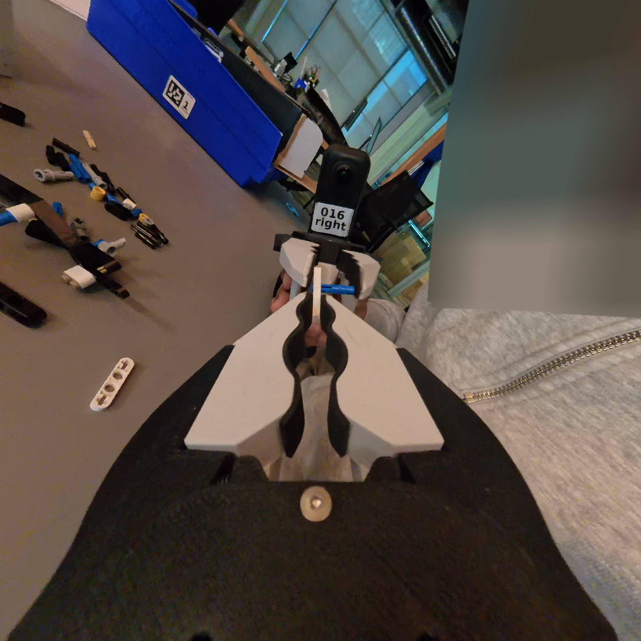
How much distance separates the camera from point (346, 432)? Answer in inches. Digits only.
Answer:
2.8
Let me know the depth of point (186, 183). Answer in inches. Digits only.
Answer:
12.6
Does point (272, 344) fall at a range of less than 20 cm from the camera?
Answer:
Yes
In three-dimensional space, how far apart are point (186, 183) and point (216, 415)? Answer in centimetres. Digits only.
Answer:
33.9
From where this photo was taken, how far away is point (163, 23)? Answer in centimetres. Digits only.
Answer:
33.5
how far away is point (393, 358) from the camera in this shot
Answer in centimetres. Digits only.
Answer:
9.0
